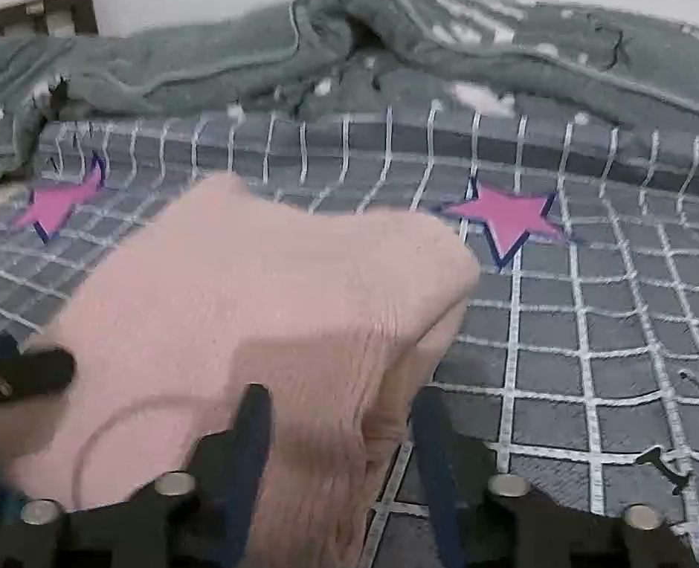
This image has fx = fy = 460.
point <680, 39> observed depth: 419mm
est. distance point <12, 21> to point <295, 424>: 1190mm
point <675, 379> camera distance: 197mm
point <189, 305> depth from viewpoint: 192mm
